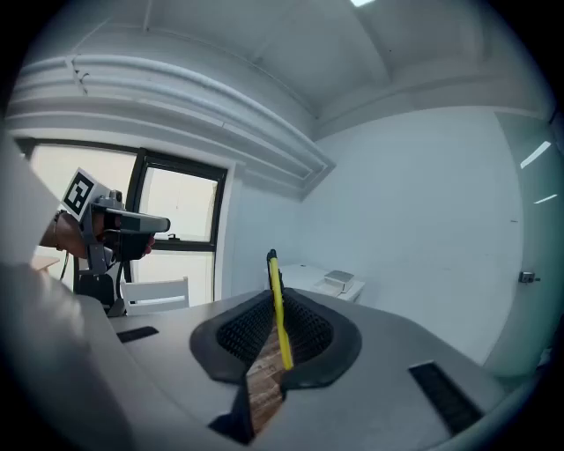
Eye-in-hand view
Query: Report the depth value at the spot at pixel [168, 149]. Use centimeters. Format: JSON
Result: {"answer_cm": 89.5}
Query: Distance between the spot at pixel [168, 149] and the spot at pixel [231, 148] please
Use centimeters. Format: JSON
Result: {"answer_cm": 60.2}
Query: How far from the camera would you say the spot at pixel [256, 104] is (centimeters)? Format: JSON
Result: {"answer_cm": 75.6}
Query: How far away from the viewer does the spot at pixel [252, 154] sit (centimeters)? Format: JSON
Result: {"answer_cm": 137.1}
Query: How long would a straight line from the spot at pixel [252, 154] to the spot at pixel [196, 232] be (centimeters)? Format: JSON
Result: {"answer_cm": 105.0}
Query: does the spot at pixel [367, 204] sit further than 70 centimetres away from the lens
Format: JSON
Result: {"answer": true}
Query: Estimate depth: the spot at pixel [166, 211]. Use centimeters. Format: JSON
Result: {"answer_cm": 104.6}
